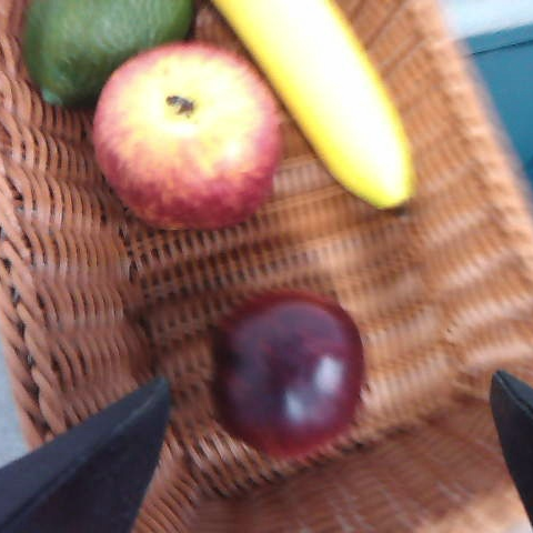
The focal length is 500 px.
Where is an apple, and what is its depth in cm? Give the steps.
Pixel: (185, 133)
Opposite edges: (92, 134), (280, 134)
Size in the image = 280 - 92 = 188 px
Physical size ≈ 6.7 cm
Distance from the camera = focal length · physical size / size in the image = 500 · 6.7 / 188 = 17.8 cm
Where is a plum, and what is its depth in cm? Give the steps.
Pixel: (289, 372)
Opposite edges: (282, 457), (294, 292)
Size in the image = √((294 - 282)² + (457 - 292)²) = 165 px
Physical size ≈ 5.8 cm
Distance from the camera = focal length · physical size / size in the image = 500 · 5.8 / 165 = 17.6 cm
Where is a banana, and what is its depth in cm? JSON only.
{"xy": [319, 94], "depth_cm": 21.5}
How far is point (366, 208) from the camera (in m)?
0.250
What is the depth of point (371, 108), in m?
0.218
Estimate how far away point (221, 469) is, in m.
0.216
